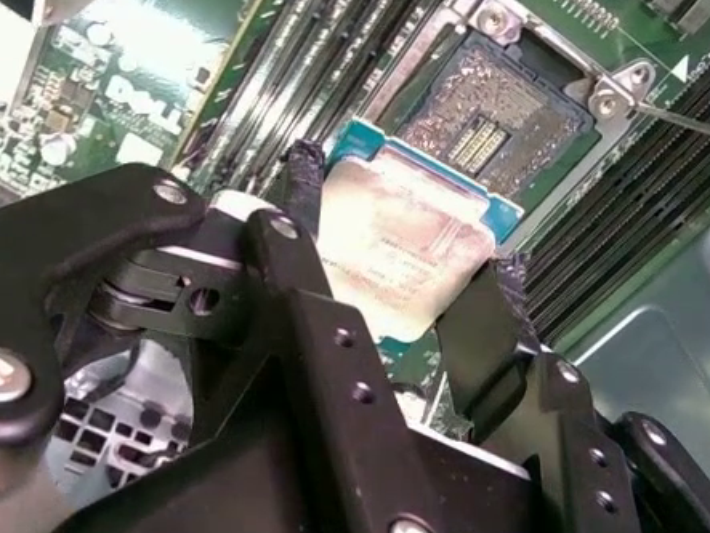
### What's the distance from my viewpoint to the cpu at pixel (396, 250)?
147 millimetres

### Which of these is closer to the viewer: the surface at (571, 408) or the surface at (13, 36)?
the surface at (571, 408)

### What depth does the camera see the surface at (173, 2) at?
194 millimetres

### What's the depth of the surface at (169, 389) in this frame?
305 millimetres

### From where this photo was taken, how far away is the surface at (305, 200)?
126 millimetres

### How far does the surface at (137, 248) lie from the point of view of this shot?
93 millimetres

